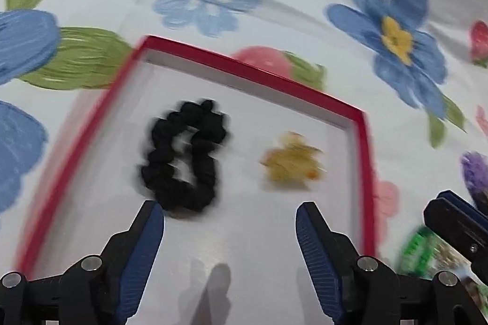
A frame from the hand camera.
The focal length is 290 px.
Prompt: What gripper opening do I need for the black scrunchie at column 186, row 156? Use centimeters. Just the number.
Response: 4.6

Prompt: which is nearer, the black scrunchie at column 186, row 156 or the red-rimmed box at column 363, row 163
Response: black scrunchie

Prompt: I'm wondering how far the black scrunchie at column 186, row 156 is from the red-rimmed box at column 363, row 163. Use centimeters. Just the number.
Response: 15.0

